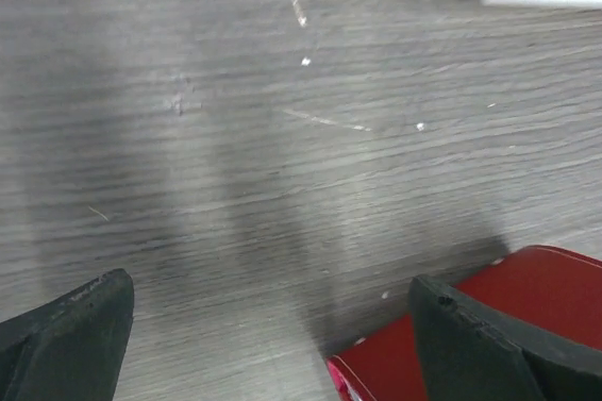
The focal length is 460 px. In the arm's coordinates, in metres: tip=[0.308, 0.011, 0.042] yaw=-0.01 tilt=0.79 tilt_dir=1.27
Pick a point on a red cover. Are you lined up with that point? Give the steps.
Red cover: pixel (598, 304)
Going straight down, the gripper lands at: (248, 265)
Error right in the picture ≈ 0.114 m
Error up in the picture ≈ -0.011 m
Picture right, in the arm's axes = (cos(yaw), sin(yaw)) = (cos(-0.01), sin(-0.01)) = (1.000, -0.010)
Picture up, in the arm's axes = (-sin(yaw), cos(yaw)) = (0.010, 1.000)
Move = error right × picture right + error up × picture up = 0.114 × (1.000, -0.010) + (-0.011) × (0.010, 1.000) = (0.114, -0.012) m
New position = tip + move = (0.308, 0.011) + (0.114, -0.012) = (0.422, -0.001) m
Length of the move = √(0.114² + (-0.012)²) = 0.115 m
Lined up (within 0.02 m)? 0.115 ≥ 0.02, so no
